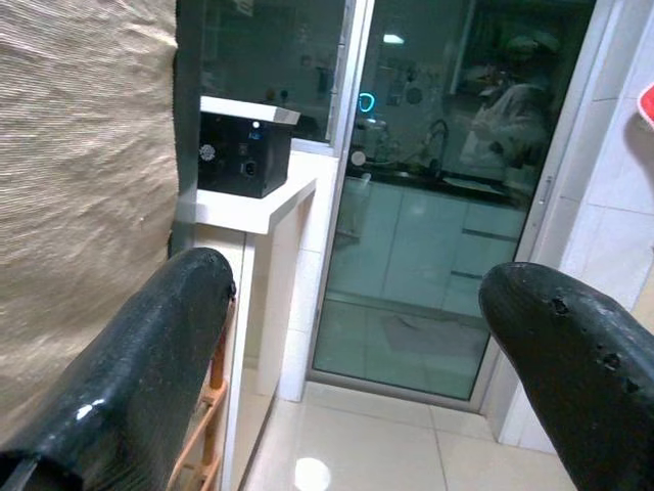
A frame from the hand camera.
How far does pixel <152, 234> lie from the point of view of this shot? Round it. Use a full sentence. The estimated depth of pixel <152, 234> from the camera is 17 inches.
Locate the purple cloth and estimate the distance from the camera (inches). No purple cloth in view, so I can't say.
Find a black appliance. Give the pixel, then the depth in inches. <246, 153>, 30 inches
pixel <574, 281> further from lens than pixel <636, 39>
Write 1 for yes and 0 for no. 0
